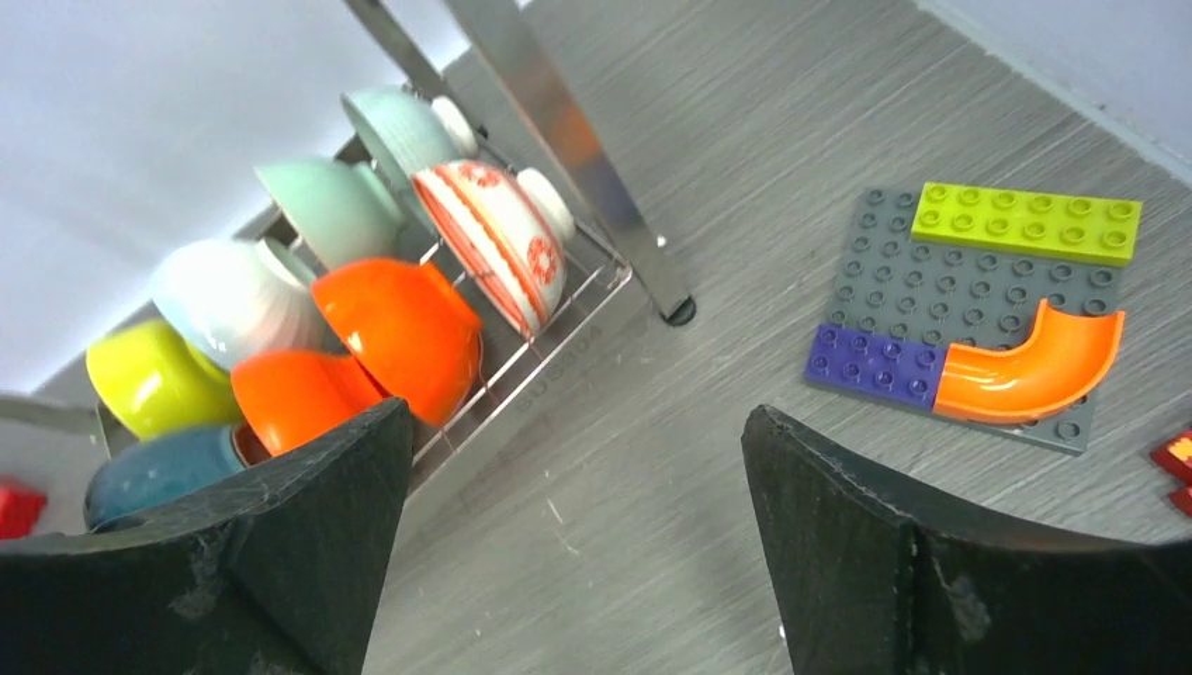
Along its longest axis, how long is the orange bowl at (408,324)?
94mm

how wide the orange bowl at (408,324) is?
65mm

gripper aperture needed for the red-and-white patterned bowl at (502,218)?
89mm

